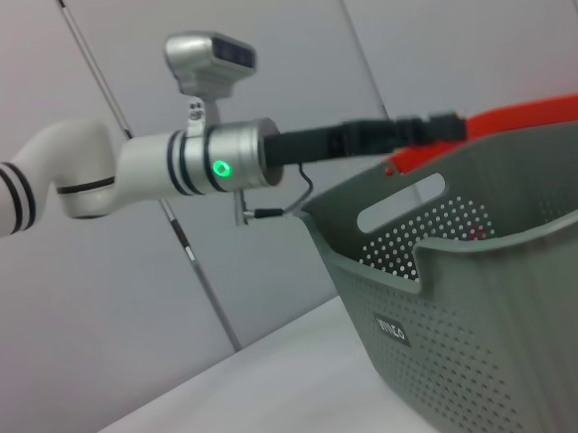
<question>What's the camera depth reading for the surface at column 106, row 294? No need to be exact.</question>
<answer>The camera is 839 millimetres from the surface at column 106, row 294.</answer>
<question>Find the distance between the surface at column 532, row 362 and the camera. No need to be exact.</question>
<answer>The depth is 330 millimetres.</answer>
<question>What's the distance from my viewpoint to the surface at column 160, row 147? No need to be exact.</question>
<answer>The camera is 516 millimetres from the surface at column 160, row 147.</answer>
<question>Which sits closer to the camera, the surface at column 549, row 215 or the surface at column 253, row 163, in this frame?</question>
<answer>I'd say the surface at column 253, row 163.</answer>
